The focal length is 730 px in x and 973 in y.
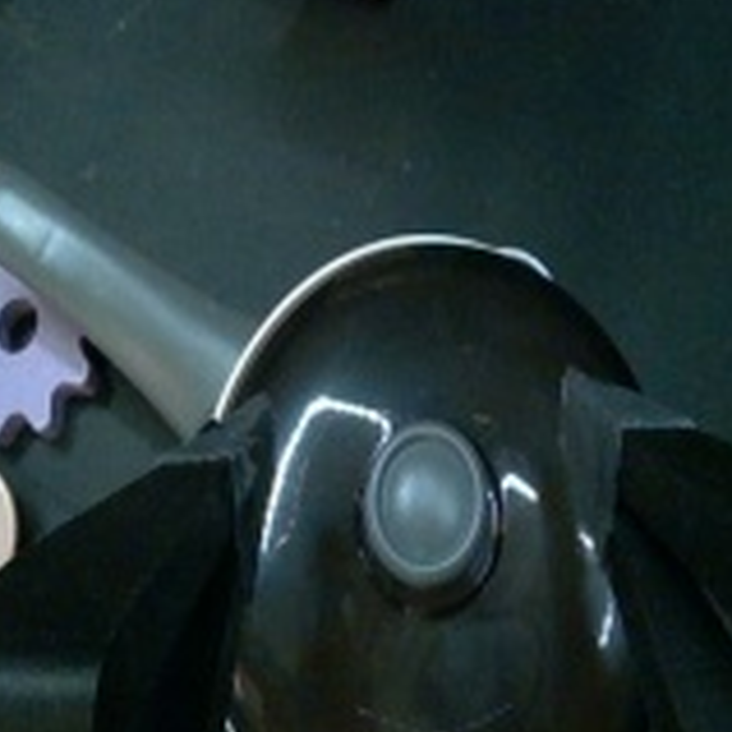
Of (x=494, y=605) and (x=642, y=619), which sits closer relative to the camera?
(x=642, y=619)

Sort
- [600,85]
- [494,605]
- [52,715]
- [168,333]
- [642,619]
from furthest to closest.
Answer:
[600,85], [168,333], [494,605], [642,619], [52,715]

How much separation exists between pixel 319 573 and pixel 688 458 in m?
0.07

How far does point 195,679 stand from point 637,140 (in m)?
0.18

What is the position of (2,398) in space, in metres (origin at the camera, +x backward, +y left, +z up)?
(-0.207, 0.103, -0.007)

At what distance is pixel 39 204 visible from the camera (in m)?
0.20

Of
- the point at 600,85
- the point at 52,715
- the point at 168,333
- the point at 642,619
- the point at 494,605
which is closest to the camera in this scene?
the point at 52,715

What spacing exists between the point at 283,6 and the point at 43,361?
0.12m

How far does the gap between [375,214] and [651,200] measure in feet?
0.28

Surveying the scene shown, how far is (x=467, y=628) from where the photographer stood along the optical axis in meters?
0.14

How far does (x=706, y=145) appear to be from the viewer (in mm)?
219

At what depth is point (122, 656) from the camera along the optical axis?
78 millimetres

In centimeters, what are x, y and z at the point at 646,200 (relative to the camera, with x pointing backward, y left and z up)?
(-21.6, -8.5, 3.8)

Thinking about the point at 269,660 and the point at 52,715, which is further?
the point at 269,660

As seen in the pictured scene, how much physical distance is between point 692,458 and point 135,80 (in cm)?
20.0

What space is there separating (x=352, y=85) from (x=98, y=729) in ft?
0.61

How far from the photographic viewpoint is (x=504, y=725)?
13.7 cm

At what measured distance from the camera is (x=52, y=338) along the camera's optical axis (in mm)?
210

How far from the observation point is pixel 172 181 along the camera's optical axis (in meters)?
0.23

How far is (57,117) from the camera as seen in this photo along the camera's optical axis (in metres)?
0.24

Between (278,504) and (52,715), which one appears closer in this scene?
(52,715)

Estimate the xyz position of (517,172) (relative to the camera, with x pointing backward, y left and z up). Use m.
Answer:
(-0.220, -0.047, 0.045)

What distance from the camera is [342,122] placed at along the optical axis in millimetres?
229
